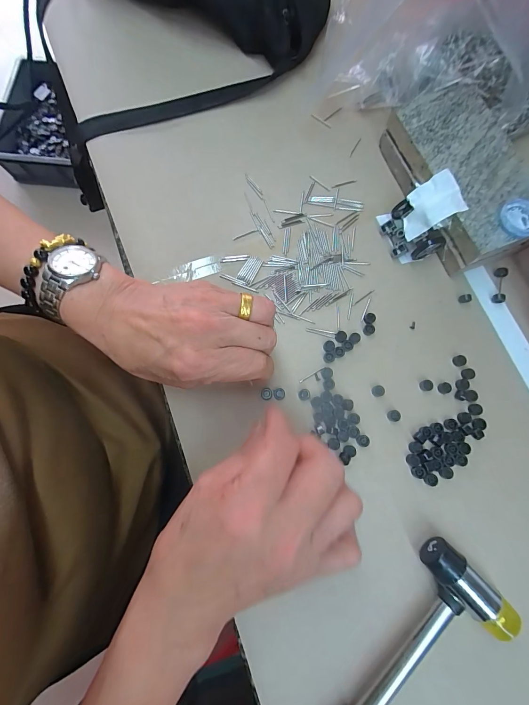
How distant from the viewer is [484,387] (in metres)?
0.254

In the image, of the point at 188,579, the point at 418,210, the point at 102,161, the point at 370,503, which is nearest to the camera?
the point at 188,579

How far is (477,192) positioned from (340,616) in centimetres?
33.7

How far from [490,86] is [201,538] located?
438 mm

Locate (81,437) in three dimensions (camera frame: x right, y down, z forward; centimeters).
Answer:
(-14.7, 6.8, 25.2)

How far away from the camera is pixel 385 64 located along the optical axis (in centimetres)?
29.4

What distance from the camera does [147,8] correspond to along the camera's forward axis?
343 mm

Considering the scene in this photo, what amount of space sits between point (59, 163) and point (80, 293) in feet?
3.627

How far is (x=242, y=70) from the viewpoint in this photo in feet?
1.057

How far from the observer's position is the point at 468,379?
0.837ft

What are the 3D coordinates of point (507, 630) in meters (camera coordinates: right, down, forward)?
(0.155, 0.177, 0.201)

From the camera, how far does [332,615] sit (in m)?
0.222

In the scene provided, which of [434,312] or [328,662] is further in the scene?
[434,312]

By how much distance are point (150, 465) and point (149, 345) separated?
0.457ft

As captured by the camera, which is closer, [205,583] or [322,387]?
[205,583]

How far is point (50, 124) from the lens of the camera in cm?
105.6

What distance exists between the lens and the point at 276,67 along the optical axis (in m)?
0.308

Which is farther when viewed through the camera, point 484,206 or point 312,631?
point 484,206

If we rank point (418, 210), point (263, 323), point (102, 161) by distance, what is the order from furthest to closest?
point (102, 161), point (418, 210), point (263, 323)

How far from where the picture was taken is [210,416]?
0.832ft

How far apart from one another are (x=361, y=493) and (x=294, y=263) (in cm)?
19.4

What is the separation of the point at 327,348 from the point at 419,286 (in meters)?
0.101

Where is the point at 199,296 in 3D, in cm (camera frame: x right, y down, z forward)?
(-4.0, -3.5, 19.4)
